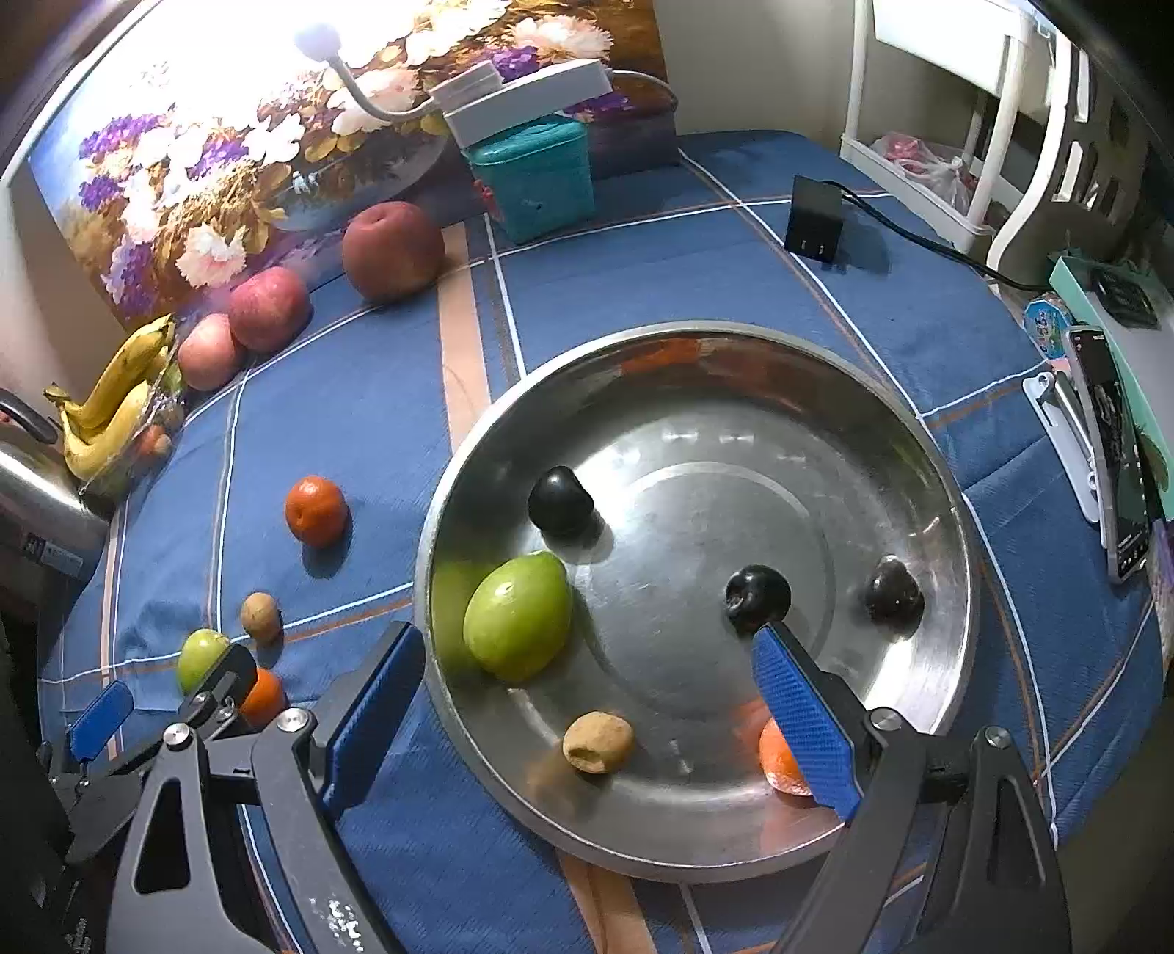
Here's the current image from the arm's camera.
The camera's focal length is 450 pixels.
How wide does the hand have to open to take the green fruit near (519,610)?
approx. 4.7 cm
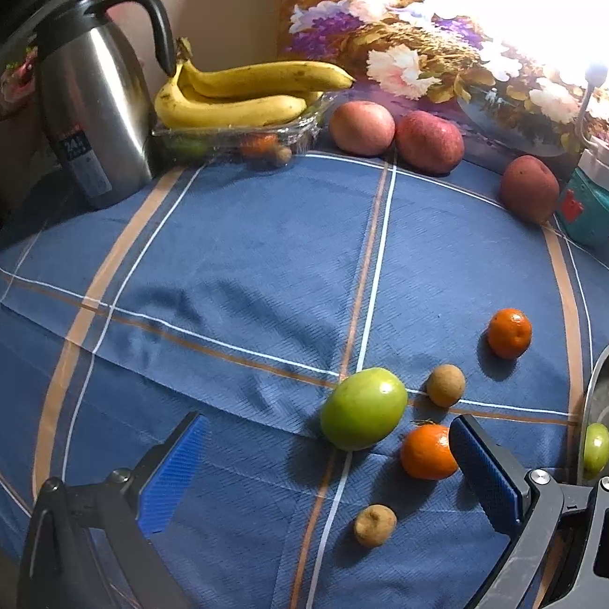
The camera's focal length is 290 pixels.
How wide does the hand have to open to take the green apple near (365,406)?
approx. 5.0 cm
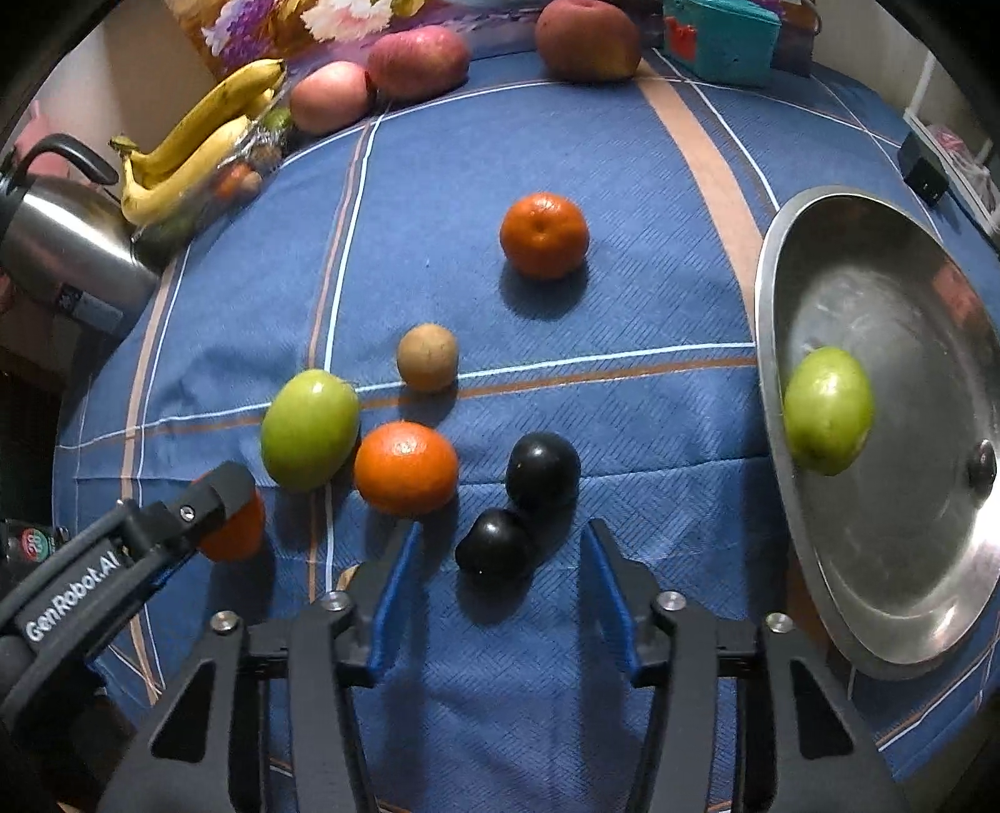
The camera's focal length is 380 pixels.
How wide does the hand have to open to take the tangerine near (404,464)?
approx. 3.6 cm
